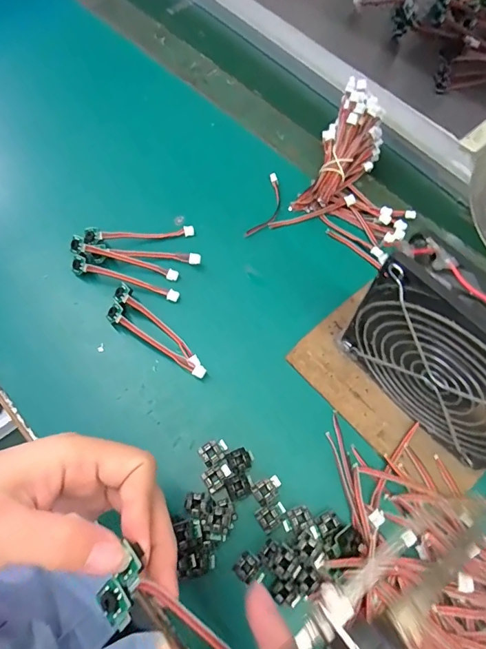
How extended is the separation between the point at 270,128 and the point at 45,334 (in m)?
0.542

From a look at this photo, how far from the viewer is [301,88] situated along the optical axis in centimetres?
47.0

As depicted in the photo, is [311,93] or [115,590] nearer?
[115,590]

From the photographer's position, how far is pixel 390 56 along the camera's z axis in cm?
46.4

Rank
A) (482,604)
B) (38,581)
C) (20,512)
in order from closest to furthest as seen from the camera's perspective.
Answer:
(20,512), (482,604), (38,581)

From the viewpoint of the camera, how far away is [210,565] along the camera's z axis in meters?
0.251

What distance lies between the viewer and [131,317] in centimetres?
31.2

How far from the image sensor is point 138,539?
180 mm

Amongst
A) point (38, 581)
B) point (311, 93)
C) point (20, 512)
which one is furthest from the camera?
point (311, 93)

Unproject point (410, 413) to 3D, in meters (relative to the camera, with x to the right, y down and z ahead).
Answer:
(0.113, 0.060, 0.282)

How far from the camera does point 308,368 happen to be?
0.995ft

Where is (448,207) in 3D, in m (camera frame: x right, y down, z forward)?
(0.184, -0.104, 0.373)

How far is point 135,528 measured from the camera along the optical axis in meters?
0.181

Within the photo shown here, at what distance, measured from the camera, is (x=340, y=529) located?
25.0 cm

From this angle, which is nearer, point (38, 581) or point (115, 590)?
point (115, 590)

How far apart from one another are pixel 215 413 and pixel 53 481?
0.418ft

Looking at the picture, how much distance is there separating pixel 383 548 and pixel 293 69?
0.475m

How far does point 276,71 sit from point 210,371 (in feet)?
1.194

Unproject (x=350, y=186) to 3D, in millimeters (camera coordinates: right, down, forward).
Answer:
(95, -122, 368)

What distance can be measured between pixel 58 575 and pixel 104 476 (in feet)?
0.839

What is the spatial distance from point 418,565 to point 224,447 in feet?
0.439

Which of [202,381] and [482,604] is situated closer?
[482,604]

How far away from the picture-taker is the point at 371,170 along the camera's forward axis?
0.375m
